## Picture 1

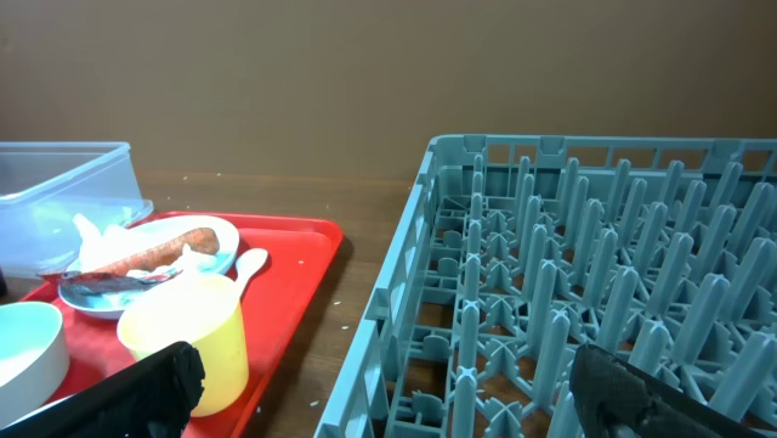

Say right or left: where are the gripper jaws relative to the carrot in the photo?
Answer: right
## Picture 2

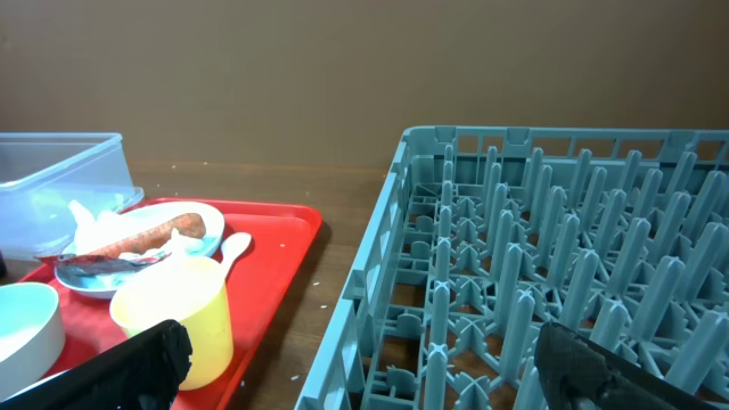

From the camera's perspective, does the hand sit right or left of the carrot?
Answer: right
